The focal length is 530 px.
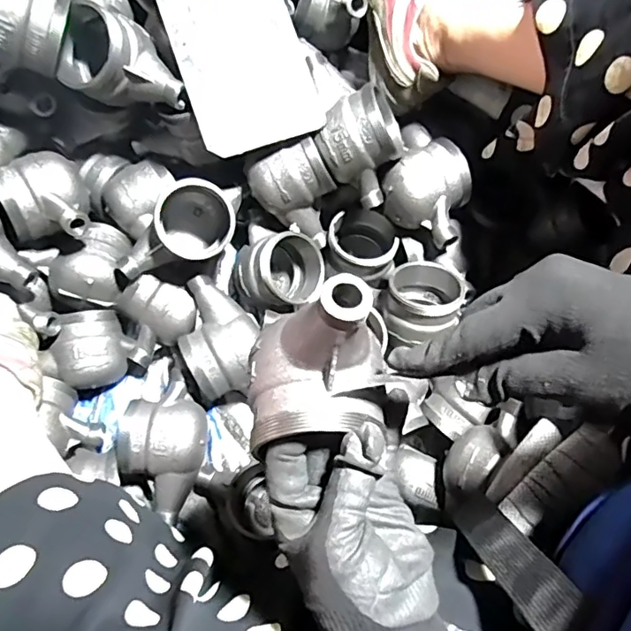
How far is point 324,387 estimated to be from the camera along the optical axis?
28.3 centimetres

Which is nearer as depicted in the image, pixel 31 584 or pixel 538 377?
pixel 538 377

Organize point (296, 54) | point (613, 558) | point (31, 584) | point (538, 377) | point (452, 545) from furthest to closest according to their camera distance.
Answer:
point (296, 54) > point (452, 545) > point (31, 584) > point (613, 558) > point (538, 377)

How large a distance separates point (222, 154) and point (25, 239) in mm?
223

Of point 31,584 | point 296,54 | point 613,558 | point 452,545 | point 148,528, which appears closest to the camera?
point 613,558

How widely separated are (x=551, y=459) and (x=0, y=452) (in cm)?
44.5

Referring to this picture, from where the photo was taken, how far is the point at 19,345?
0.519 meters

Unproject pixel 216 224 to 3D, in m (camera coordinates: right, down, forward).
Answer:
(-0.109, -0.099, 0.587)

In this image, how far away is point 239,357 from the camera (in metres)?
0.558

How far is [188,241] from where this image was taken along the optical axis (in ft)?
1.938

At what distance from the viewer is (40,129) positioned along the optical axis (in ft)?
1.904

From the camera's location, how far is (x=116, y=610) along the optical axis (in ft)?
1.044

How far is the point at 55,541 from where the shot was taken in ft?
1.131

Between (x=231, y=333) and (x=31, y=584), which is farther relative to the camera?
(x=231, y=333)

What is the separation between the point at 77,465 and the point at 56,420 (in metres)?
0.051

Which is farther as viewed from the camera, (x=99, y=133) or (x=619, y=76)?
(x=99, y=133)

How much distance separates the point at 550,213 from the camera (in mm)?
611

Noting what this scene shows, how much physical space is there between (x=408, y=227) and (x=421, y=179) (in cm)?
5.6

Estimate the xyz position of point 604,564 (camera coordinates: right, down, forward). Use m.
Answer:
(0.151, 0.130, 0.274)

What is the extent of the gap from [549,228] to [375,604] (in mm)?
499

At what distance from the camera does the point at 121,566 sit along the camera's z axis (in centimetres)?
35.4

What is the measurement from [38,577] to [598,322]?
13.48 inches

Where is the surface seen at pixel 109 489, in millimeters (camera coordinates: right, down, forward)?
(-170, 143, 439)
